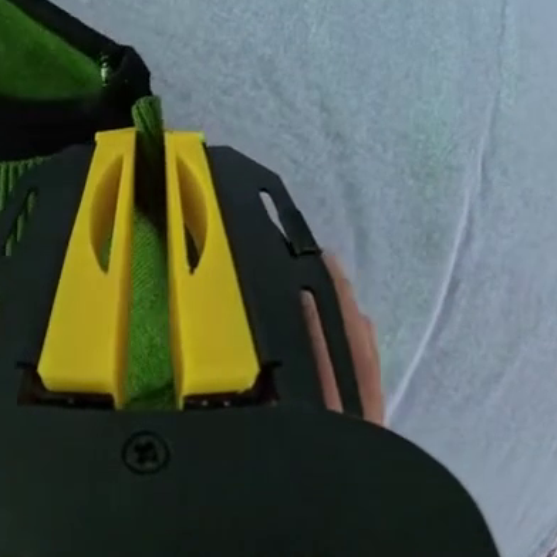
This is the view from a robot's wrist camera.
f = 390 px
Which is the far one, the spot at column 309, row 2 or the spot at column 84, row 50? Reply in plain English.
Looks like the spot at column 309, row 2.
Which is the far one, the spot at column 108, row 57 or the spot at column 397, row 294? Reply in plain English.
Looks like the spot at column 397, row 294.
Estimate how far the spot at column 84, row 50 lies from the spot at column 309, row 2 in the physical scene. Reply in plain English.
That's roughly 12.2 centimeters.
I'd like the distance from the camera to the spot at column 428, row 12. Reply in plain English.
Around 20.1 centimeters.
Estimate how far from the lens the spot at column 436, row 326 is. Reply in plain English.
Looks like 20.6 centimeters.
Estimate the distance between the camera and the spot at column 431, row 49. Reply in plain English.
Looks like 20.1 centimeters.
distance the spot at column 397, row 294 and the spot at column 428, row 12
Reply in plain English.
Looks like 16.4 centimeters.
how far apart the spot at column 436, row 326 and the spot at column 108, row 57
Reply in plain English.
Just about 20.5 centimeters.
